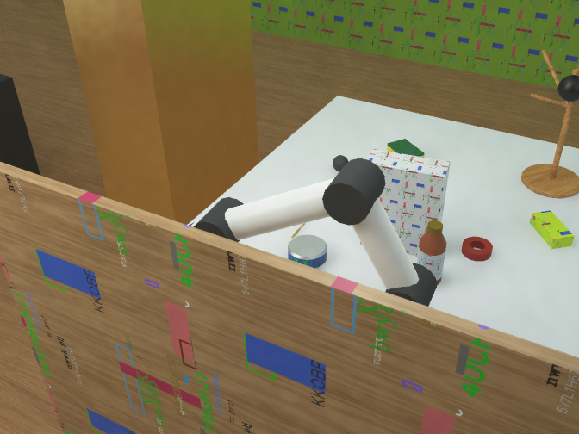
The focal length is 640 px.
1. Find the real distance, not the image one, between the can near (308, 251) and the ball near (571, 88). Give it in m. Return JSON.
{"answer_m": 0.65}
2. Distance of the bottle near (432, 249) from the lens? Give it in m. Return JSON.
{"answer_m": 1.25}
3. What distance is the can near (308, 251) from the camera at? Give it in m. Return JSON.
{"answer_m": 1.35}
